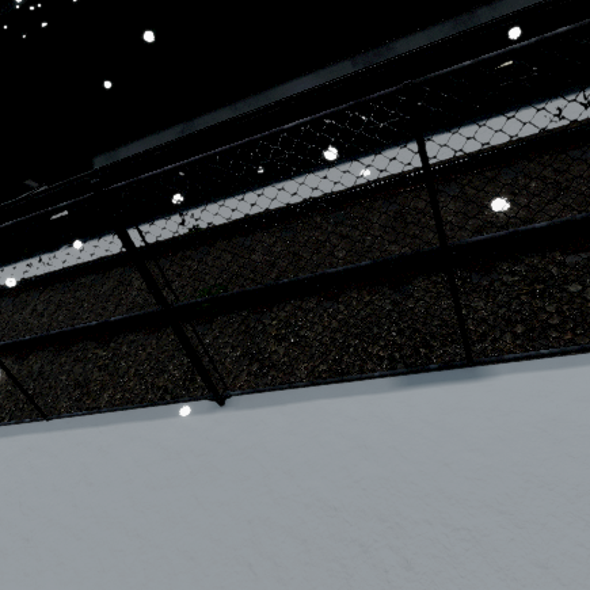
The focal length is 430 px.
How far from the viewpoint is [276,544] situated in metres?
3.16

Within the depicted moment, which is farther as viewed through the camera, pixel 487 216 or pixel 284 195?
pixel 284 195

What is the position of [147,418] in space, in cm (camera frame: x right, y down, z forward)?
(-142, 115, 417)

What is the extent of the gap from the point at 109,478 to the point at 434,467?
2.77 meters

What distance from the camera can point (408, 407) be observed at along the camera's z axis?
333 centimetres

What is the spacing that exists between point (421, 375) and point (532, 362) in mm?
758

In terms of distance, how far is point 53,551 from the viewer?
12.2 feet

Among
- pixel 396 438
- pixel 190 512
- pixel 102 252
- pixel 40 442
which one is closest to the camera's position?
pixel 396 438

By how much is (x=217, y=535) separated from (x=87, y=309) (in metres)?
4.29

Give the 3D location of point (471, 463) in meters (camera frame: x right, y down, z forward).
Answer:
(1.05, 1.00, 2.85)

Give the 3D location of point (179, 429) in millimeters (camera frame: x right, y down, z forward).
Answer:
(-1051, 1181, 3962)

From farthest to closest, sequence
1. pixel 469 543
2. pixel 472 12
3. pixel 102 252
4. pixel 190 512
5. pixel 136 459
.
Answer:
pixel 102 252
pixel 472 12
pixel 136 459
pixel 190 512
pixel 469 543

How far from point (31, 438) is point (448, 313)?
4346 millimetres

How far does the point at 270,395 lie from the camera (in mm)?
3877

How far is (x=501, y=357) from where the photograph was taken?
3.28 metres

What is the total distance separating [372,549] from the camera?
2.80 m

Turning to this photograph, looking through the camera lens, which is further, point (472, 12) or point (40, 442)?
point (472, 12)

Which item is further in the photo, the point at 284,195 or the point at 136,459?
the point at 284,195

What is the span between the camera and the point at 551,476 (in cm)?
264

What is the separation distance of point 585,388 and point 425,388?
97 centimetres

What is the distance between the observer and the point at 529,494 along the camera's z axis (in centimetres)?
262

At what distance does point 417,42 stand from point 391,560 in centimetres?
674

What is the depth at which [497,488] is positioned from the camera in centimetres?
271
